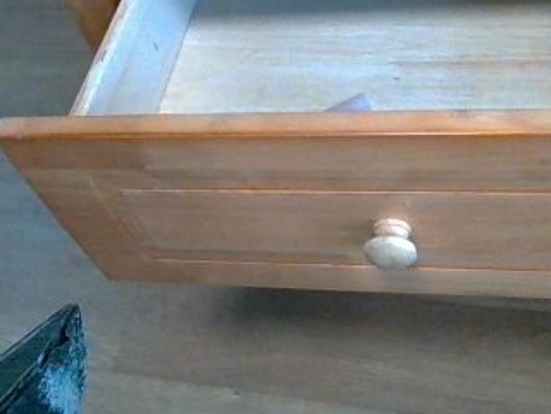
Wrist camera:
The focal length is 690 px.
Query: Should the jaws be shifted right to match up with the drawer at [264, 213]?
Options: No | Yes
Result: No
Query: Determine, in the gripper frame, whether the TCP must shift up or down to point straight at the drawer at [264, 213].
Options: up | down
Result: down
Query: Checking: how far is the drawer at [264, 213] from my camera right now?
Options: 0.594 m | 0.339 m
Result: 0.339 m
